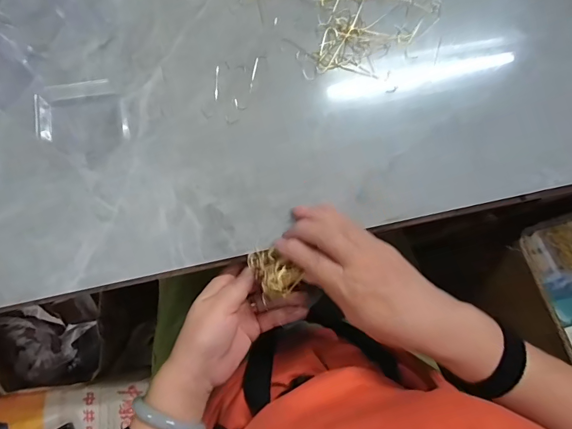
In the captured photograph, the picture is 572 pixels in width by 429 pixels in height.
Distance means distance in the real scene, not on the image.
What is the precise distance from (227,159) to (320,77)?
128 millimetres

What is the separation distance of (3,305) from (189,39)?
1.035 feet

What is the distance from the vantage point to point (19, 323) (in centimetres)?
59.6

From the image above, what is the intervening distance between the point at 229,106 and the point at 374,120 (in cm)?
14.7

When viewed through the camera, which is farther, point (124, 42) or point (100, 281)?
point (124, 42)

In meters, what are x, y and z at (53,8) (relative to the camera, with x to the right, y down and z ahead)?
(-0.247, -0.219, 0.386)

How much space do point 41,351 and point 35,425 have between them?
10.8cm

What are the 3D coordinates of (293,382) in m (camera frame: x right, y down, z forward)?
(0.006, 0.166, 0.385)

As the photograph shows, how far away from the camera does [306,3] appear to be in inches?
16.29

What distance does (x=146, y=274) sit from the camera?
0.345 meters

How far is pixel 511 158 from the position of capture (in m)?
0.406

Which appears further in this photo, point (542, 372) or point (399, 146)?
point (399, 146)

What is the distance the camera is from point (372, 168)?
1.276ft

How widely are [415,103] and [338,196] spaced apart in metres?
0.127

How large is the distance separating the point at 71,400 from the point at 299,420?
1.461ft

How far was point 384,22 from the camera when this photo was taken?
0.419 m

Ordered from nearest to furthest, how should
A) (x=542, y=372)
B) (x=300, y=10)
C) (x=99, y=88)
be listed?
(x=542, y=372)
(x=99, y=88)
(x=300, y=10)

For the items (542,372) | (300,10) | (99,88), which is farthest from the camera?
(300,10)

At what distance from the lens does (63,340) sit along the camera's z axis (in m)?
0.606

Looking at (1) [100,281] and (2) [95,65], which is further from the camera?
(2) [95,65]

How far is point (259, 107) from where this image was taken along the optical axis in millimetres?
385

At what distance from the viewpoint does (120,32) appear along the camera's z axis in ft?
1.276

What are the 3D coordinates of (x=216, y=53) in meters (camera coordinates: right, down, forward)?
(-0.072, -0.166, 0.392)
